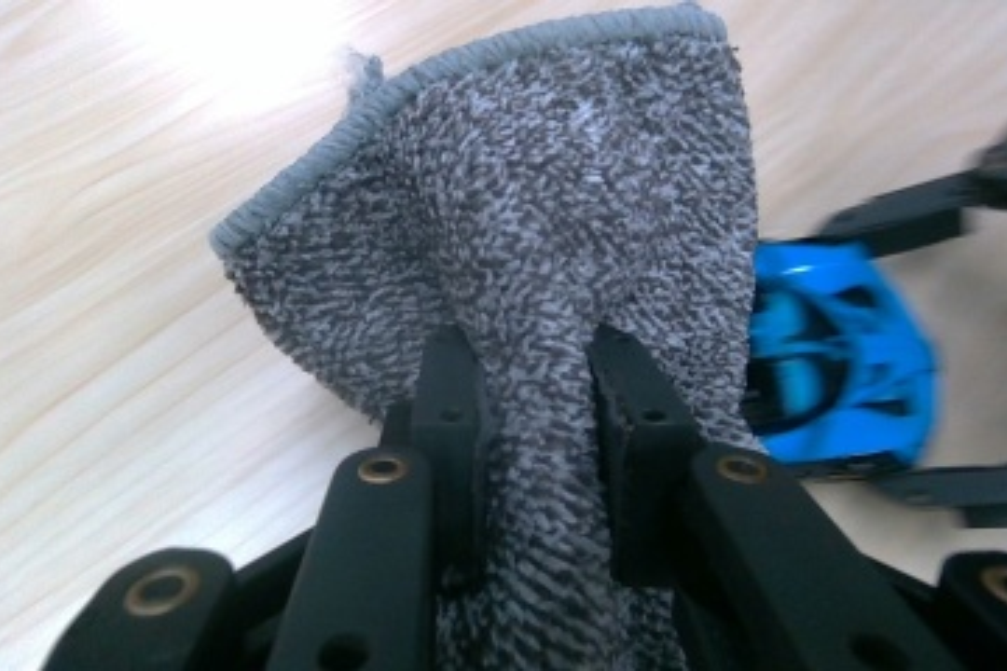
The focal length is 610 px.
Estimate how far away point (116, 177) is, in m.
0.188
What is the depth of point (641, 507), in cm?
7.1
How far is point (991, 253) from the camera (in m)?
0.207
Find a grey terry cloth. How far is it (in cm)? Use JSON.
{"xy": [516, 202], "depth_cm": 8.5}
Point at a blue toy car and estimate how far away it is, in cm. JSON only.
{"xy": [837, 409], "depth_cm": 15.7}
